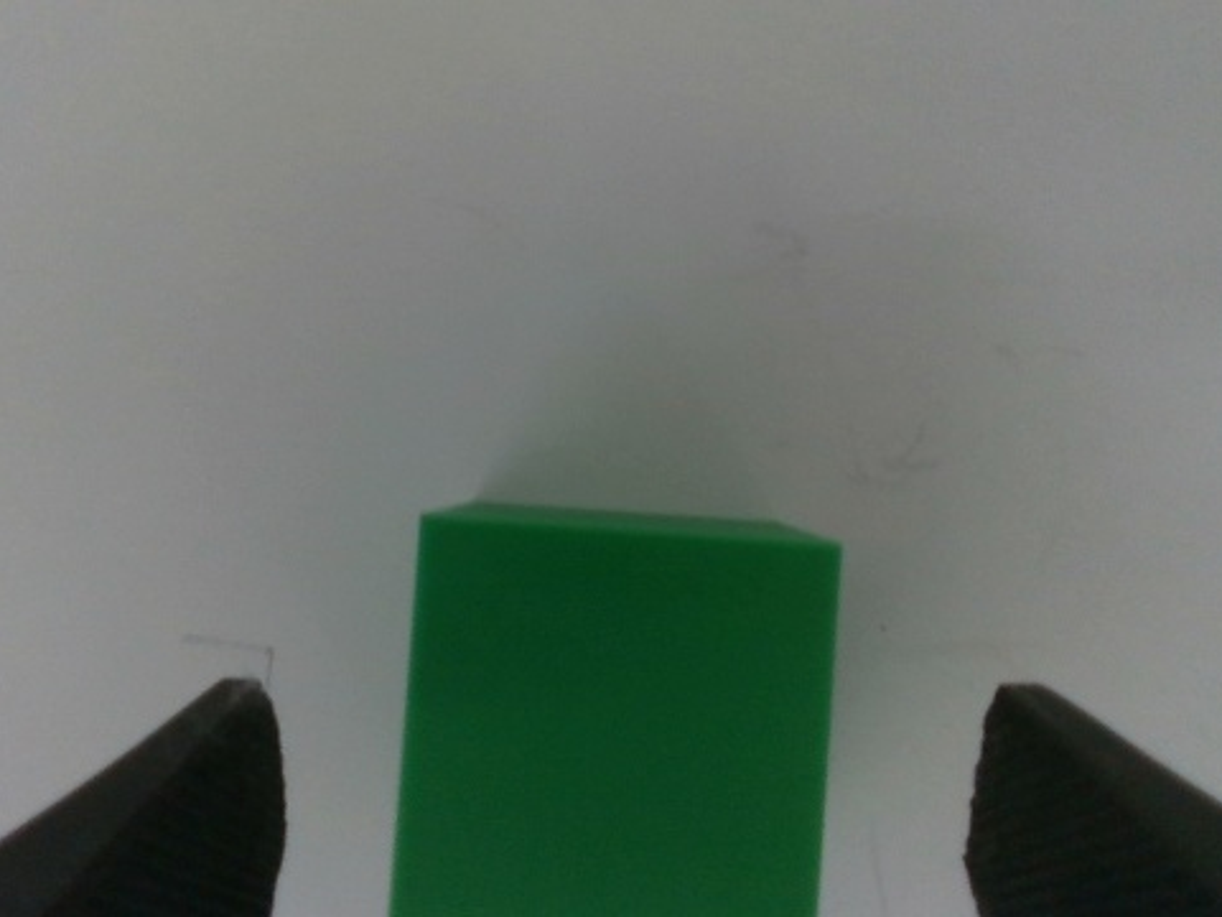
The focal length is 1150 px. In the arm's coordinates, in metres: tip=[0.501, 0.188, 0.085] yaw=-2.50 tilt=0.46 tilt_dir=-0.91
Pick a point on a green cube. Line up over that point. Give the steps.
Green cube: at (619, 709)
Spot straight below the gripper: (615, 757)
Offset right in the picture ≈ 0.001 m
Offset up in the picture ≈ 0.006 m
Picture right, in the arm's axes = (cos(yaw), sin(yaw)) = (cos(-2.50), sin(-2.50)) = (-0.801, -0.598)
Picture up, in the arm's axes = (-sin(yaw), cos(yaw)) = (0.598, -0.801)
Move = offset right · picture right + offset up · picture up = 0.001 · (-0.801, -0.598) + 0.006 · (0.598, -0.801) = (0.003, -0.005) m
Target = tip + move = (0.501, 0.188) + (0.003, -0.005) = (0.504, 0.183) m
Length of the move = √(0.003² + (-0.005)²) = 0.006 m
Lined up already (within 0.02 m)? 0.006 < 0.02, so yes
